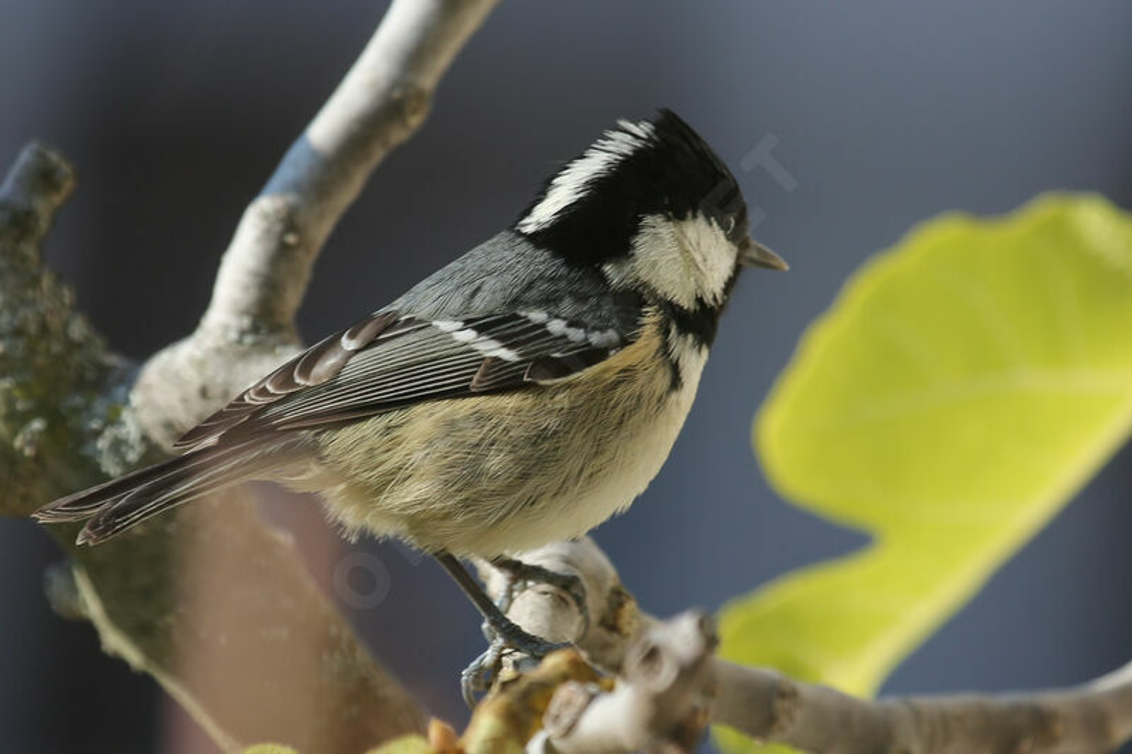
Query: For my lab report, what is the width of the coal tit located at (495, 371)? I need it in cm.
Result: Somewhere near 3.9 centimeters.
